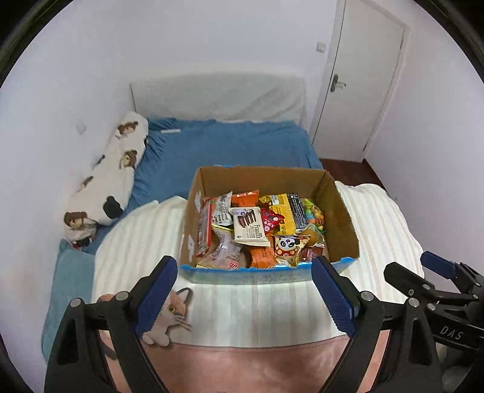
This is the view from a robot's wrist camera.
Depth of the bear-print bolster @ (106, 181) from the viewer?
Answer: 85.3cm.
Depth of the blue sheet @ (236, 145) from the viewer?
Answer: 129.3cm.
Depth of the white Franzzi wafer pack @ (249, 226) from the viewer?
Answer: 39.2cm.
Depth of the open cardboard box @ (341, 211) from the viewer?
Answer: 38.9cm.
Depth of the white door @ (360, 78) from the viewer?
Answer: 126.3cm.
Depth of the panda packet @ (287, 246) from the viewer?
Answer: 38.0cm.
